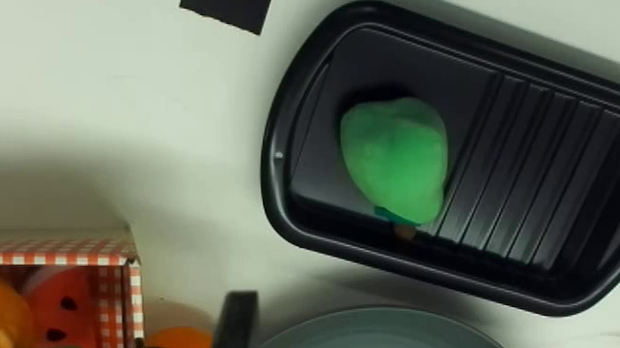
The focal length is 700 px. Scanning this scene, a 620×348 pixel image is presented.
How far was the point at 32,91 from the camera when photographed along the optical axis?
1.407 ft

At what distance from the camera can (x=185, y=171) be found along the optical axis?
449 millimetres

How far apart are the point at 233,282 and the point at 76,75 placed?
0.547ft

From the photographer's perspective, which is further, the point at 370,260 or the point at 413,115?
the point at 370,260

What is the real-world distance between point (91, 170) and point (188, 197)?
6.2cm

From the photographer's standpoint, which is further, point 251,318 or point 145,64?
point 145,64

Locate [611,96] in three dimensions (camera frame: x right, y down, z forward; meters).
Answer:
(0.181, -0.046, 0.425)

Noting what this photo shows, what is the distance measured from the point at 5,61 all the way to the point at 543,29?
1.067 feet

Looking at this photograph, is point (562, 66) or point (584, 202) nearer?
point (562, 66)

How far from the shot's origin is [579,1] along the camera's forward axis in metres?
0.43

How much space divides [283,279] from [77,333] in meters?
0.14

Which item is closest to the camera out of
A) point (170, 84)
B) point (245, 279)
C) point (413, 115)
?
point (413, 115)

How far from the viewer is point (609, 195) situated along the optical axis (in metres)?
0.46

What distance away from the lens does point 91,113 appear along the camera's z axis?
1.427ft

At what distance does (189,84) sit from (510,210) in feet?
0.73

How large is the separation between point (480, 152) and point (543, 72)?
0.06 m

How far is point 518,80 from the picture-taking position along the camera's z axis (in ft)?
1.45

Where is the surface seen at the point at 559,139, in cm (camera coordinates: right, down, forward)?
(16.0, -2.2, 45.1)

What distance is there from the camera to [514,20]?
43.4 cm

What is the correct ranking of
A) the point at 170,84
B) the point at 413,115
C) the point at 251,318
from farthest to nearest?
the point at 170,84, the point at 413,115, the point at 251,318

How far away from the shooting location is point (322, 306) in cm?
48.2

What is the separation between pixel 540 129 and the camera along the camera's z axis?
1.475 ft

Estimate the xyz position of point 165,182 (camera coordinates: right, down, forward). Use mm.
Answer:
(-93, 6, 450)
